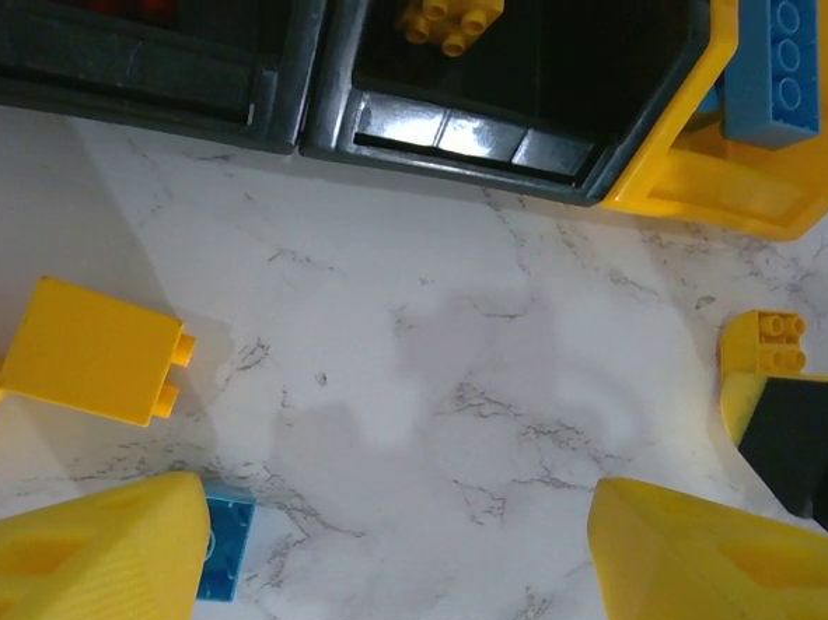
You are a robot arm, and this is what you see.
<question>If a waterline drawn on the image rose steadily from its bottom edge, which of the yellow lego near 94,351 or the blue lego near 229,550 would it reach last?</question>
<answer>the yellow lego</answer>
<question>Would pushing the yellow lego near 94,351 toward the gripper mean moving it rightward in the camera's view?</question>
<answer>yes</answer>
<question>Which side edge of the image does the blue lego near 229,550 fail to be nearer to than the yellow lego near 94,351, left or right?</question>
<answer>left</answer>
<question>Is it false that the blue lego near 229,550 sits left of the photo's centre?</question>
<answer>no</answer>
